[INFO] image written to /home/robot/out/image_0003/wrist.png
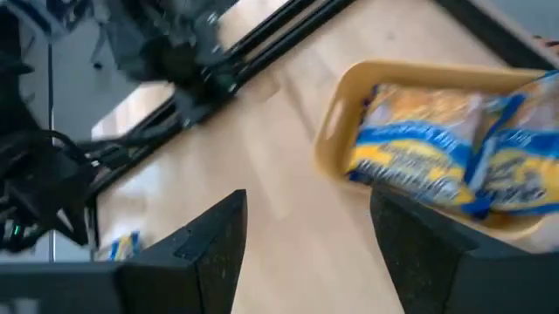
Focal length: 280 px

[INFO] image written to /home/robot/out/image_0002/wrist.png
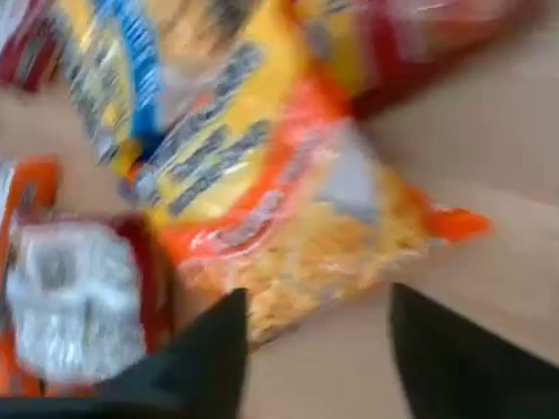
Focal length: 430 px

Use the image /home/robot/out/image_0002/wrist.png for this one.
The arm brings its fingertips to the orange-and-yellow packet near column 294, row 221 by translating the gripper 0.6 cm left, 0.7 cm up and 4.8 cm forward.
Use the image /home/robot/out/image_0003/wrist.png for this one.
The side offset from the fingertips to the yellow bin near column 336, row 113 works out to 5.7 cm right.
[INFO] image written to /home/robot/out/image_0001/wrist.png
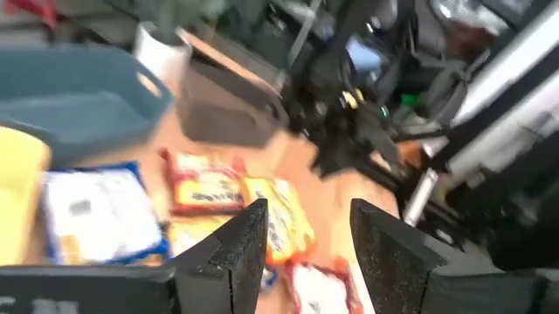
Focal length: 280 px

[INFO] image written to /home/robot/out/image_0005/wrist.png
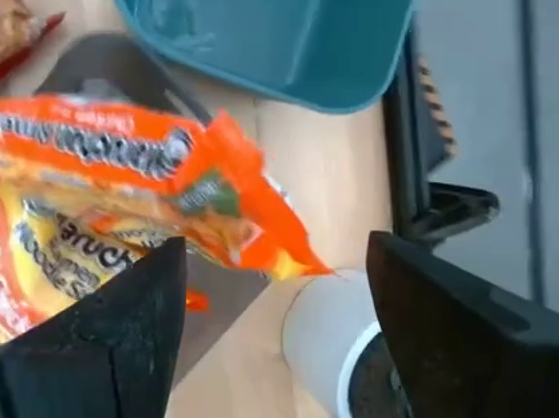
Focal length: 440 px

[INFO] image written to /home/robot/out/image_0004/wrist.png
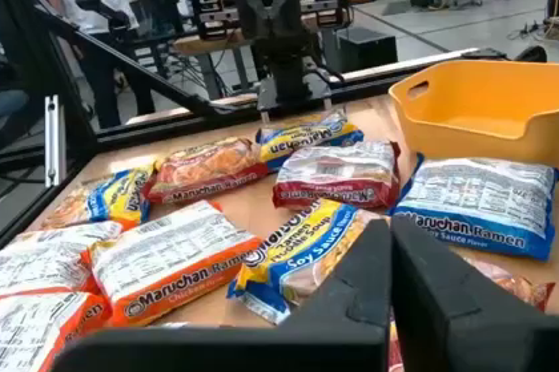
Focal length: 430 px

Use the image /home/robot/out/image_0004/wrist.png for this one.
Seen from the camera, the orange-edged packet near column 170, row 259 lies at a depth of 34.6 cm.
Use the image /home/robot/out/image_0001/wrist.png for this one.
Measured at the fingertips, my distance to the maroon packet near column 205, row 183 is 31.2 cm.
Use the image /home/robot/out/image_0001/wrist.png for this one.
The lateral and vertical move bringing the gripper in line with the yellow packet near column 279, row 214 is 1.5 cm left and 16.5 cm down.
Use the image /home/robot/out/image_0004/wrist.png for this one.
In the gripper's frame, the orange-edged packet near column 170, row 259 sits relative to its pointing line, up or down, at 13.1 cm down.
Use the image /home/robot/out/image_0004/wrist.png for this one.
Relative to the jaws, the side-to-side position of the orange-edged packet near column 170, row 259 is 14.9 cm left.
